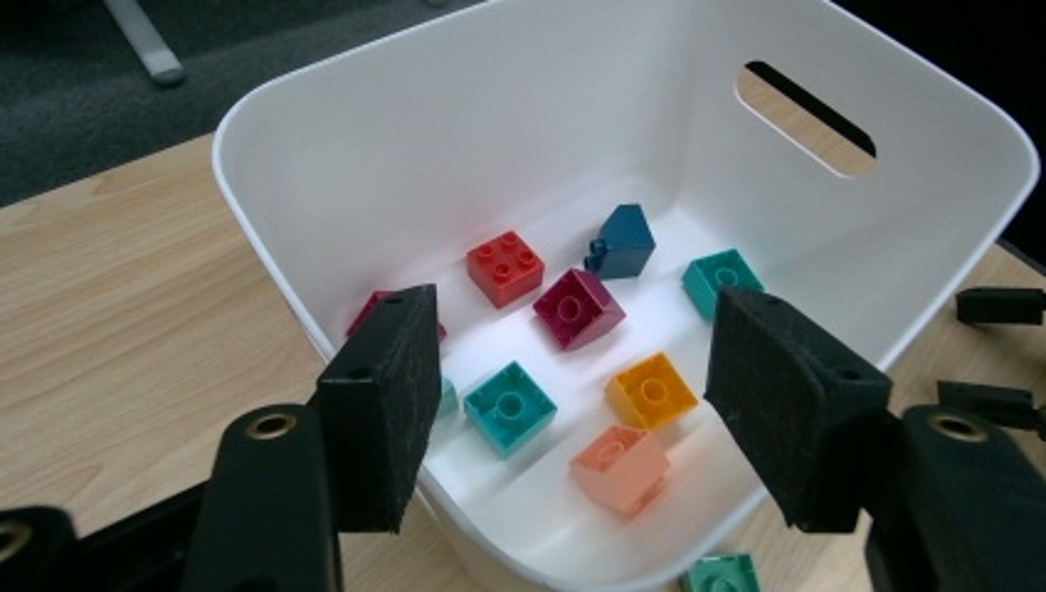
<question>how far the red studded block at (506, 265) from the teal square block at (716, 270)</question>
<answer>4.8 inches</answer>
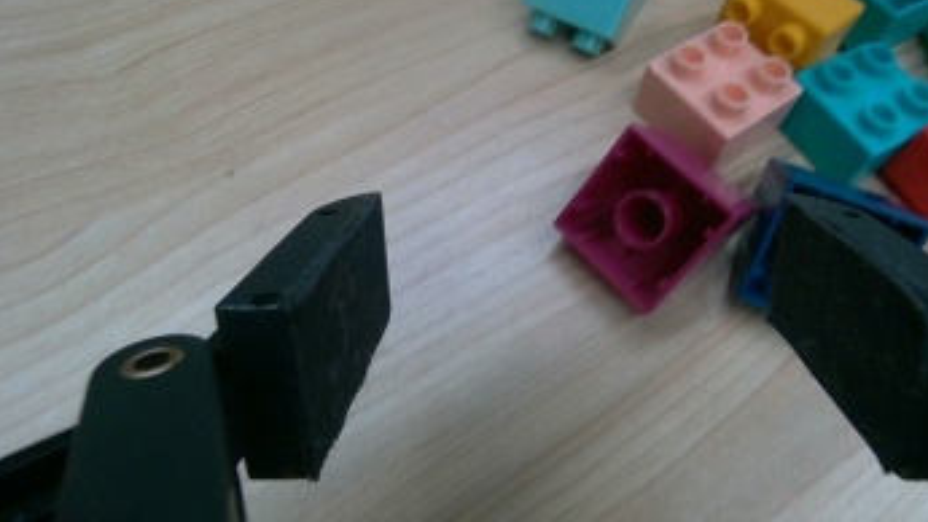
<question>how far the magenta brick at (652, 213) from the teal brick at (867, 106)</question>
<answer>2.7 inches</answer>
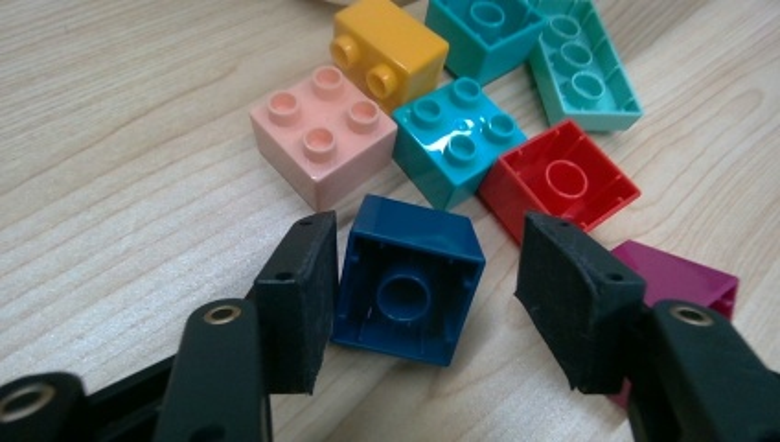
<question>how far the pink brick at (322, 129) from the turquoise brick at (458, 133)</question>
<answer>1.6 inches</answer>
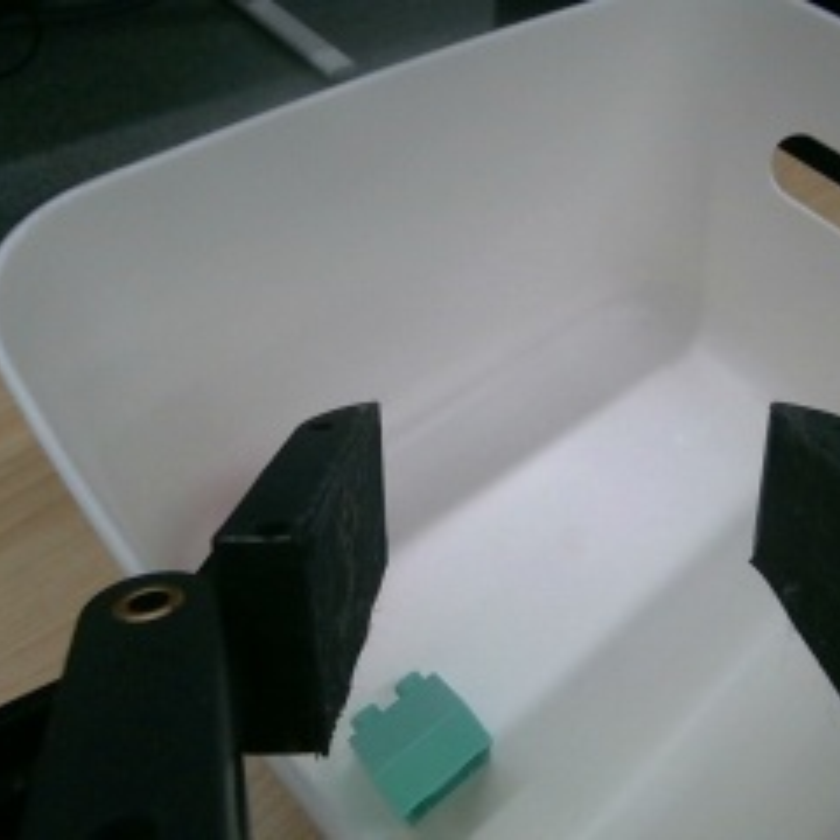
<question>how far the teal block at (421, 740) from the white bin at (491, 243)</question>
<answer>6.5 inches</answer>
